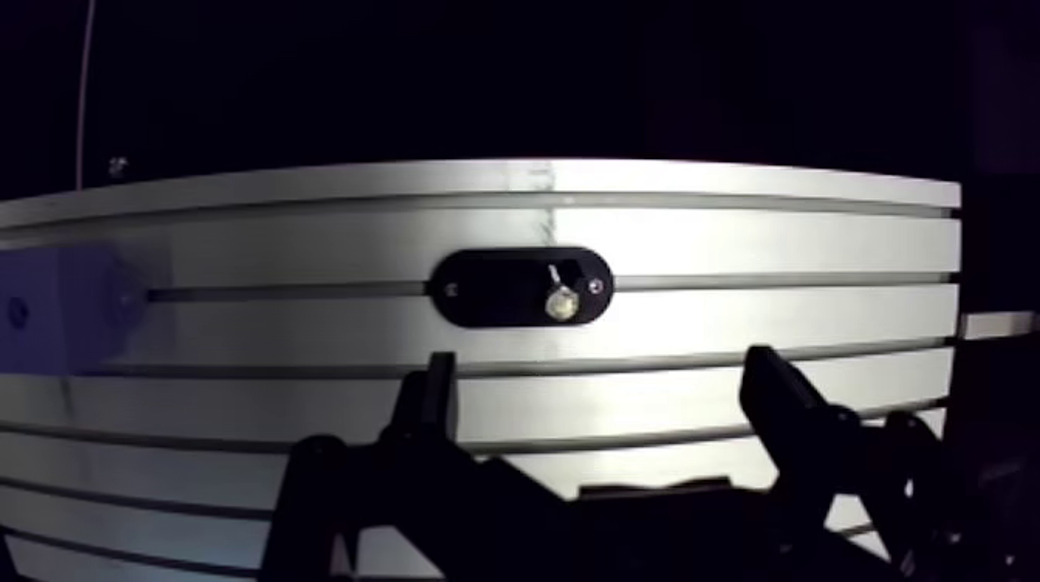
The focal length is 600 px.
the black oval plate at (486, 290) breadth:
4.5 centimeters
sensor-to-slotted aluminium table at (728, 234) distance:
34.8 centimeters
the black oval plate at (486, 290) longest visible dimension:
10.9 centimeters
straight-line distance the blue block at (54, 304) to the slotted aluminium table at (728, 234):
40.3 centimeters
